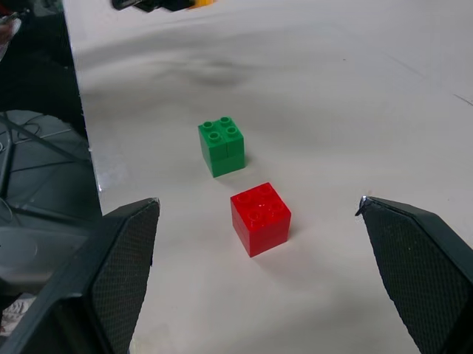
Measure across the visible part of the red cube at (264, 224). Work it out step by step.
Physical size ≈ 4.4 cm
Endpoints: (248, 189), (274, 246)
Size in pixels = √((274 − 248)² + (246 − 189)²) = 63 px
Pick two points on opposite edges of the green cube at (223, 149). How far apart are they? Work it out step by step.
Physical size ≈ 4.6 cm
Endpoints: (216, 120), (229, 172)
Size in pixels = √((229 − 216)² + (172 − 120)²) = 54 px
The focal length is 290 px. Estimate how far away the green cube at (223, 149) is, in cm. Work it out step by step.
Depth = focal length × physical size ÷ size in pixels = 290 × 4.6 ÷ 54 = 24.7 cm
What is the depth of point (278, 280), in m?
0.189
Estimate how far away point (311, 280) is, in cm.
18.6
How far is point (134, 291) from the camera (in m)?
0.076
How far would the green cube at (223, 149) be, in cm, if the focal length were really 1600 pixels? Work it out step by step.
Depth = focal length × physical size ÷ size in pixels = 1600 × 4.6 ÷ 54 = 136.3 cm
